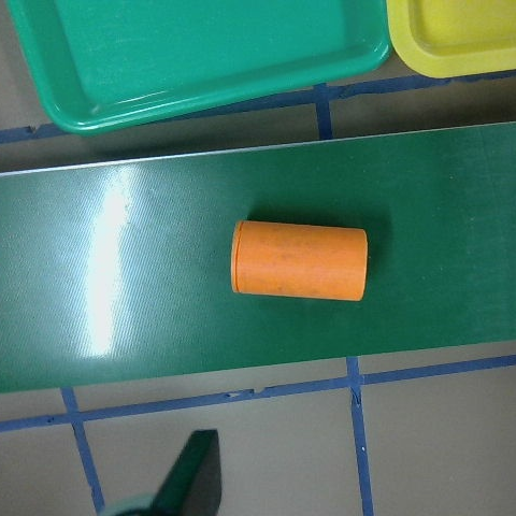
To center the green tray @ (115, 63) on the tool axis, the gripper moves 17 cm to the left and 18 cm up.
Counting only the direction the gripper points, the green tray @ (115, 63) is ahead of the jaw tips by 22 cm.
